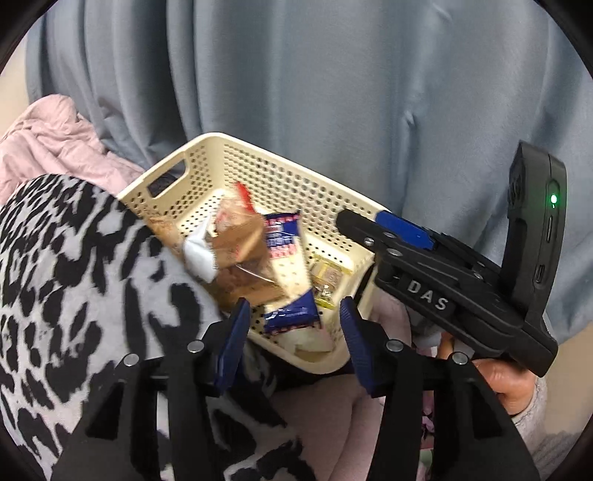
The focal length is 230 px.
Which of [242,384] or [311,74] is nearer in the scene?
[242,384]

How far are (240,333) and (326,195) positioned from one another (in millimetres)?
212

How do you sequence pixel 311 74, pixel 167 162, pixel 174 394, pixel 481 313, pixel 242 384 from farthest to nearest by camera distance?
pixel 167 162, pixel 311 74, pixel 242 384, pixel 481 313, pixel 174 394

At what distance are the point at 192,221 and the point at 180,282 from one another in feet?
0.721

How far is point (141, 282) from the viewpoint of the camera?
0.119 m

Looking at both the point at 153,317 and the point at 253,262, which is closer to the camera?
the point at 153,317

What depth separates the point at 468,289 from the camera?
8.0 centimetres

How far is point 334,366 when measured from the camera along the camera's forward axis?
5.78 inches

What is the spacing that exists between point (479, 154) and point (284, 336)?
23.2 cm

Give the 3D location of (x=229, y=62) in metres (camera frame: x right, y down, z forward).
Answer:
(-0.087, -0.241, 0.222)

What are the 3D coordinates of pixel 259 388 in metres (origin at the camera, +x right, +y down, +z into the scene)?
(-0.020, 0.082, 0.110)

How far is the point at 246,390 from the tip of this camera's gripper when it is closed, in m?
0.058

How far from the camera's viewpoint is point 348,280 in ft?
0.968

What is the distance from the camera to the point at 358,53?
0.538 feet

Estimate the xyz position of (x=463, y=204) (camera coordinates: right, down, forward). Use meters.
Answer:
(0.163, -0.039, 0.175)

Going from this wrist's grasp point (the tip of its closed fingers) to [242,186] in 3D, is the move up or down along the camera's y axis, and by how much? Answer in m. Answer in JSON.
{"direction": "up", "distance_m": 0.094}

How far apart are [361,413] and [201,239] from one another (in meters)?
0.253

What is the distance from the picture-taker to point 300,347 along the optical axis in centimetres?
17.1

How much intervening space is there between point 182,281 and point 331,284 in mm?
181

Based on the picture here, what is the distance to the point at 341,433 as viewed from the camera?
160mm

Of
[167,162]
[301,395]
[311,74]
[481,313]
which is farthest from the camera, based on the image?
[167,162]

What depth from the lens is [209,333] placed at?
0.085 meters

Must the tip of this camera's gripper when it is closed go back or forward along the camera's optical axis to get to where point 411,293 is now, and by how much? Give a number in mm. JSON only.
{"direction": "back", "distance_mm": 34}

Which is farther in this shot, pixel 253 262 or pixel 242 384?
pixel 253 262

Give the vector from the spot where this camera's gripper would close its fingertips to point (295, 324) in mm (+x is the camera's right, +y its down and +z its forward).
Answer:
(0, 34, 55)

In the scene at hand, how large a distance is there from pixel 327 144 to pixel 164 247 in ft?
0.754

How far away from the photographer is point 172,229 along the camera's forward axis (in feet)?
0.769
